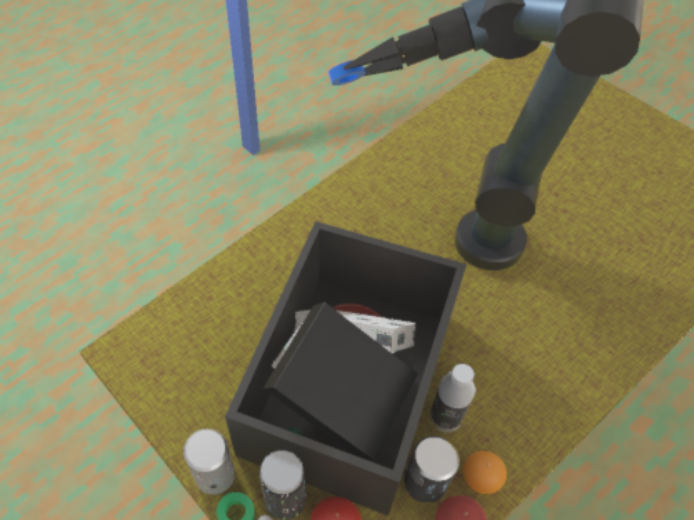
closer: the box at column 341, row 381 or pixel column 497, row 184	box at column 341, row 381
closer: pixel column 398, row 323 or pixel column 496, row 250	pixel column 398, row 323
closer: pixel column 239, row 225 or the can at column 210, row 461	can at column 210, row 461
closer: the jar at column 283, row 484 or pixel column 13, row 102	jar at column 283, row 484
pixel column 39, row 61 range from camera (metres)	2.63
